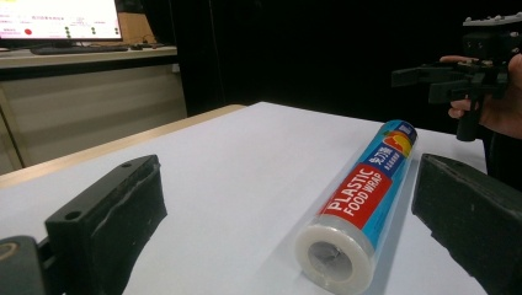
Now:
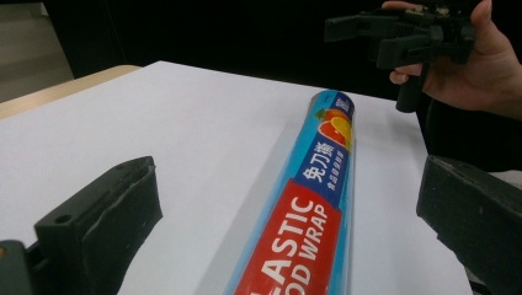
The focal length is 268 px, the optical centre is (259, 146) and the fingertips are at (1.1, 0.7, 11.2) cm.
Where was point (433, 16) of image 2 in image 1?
[479, 66]
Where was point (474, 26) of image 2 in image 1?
[509, 73]
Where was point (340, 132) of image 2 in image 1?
[399, 144]
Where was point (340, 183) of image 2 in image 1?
[393, 170]
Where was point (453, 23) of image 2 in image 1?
[497, 71]
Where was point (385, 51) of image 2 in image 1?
[434, 91]
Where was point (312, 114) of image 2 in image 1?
[379, 134]
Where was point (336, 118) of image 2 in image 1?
[398, 136]
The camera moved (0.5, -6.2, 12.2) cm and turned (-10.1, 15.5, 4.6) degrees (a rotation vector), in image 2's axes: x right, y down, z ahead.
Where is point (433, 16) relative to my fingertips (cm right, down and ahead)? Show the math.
Match in image 1: (479, 66)
Lens distortion: small
With the camera's turn undone = (479, 66) rotated by (10.1, -15.5, -4.6) degrees = (380, 15)
Shift in x = 380 - 433 = -53 px
Pixels from centre = 380 - 259 = 121 px
Depth = (focal length * move right - pixels from centre * move ahead) / shift = (268 * 0.5 - 121 * 12.2) / (-53) = (134 - 1476.2) / (-53) = -1342.2 / (-53) = 25.3 cm
Right of the camera ~ 16.7 cm
Down from the camera ~ -12.5 cm
From the fingertips = (right, down, depth) - fingertips = (16.7, -12.5, 25.3) - (1.1, 0.7, 11.2) = (15.6, -13.2, 14.1) cm
Between the fingers? no
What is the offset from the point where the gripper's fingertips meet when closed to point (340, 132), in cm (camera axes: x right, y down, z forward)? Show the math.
Match in image 1: (399, 144)
Lens distortion: small
With the camera's turn undone = (399, 144) rotated by (10.1, -15.5, -4.6) degrees = (316, 91)
Shift in y = 91 - 132 = -41 px
Pixels from centre = 91 - 146 = -55 px
Depth = (focal length * move down - pixels from centre * move ahead) / shift = (268 * (-6.2) - (-55) * 12.2) / (-41) = (-1661.6 - (-671)) / (-41) = -990.6 / (-41) = 24.2 cm
Right of the camera = (x - centre x) * depth / focal length = (340 - 259) * 24.2 / 268 = 7.3 cm
Down from the camera = (y - centre y) * depth / focal length = (132 - 146) * 24.2 / 268 = -1.3 cm
From the fingertips = (right, down, depth) - fingertips = (7.3, -1.3, 24.2) - (1.1, 0.7, 11.2) = (6.2, -2.0, 13.0) cm
Between the fingers? no
